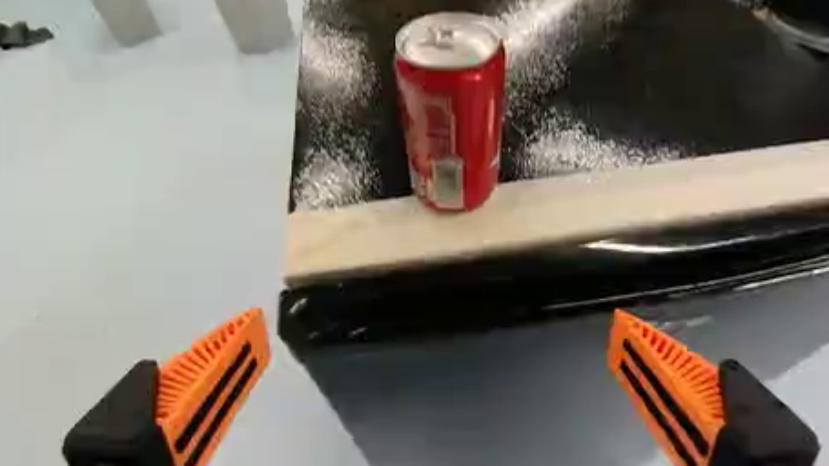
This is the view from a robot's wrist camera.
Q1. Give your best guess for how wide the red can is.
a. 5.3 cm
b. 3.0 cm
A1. a.

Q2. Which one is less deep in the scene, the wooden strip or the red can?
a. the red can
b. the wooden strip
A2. a.

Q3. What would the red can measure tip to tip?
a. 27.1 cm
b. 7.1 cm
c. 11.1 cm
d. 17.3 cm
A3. c.

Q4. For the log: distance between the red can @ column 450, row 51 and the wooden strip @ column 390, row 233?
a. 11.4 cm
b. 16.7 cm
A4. a.

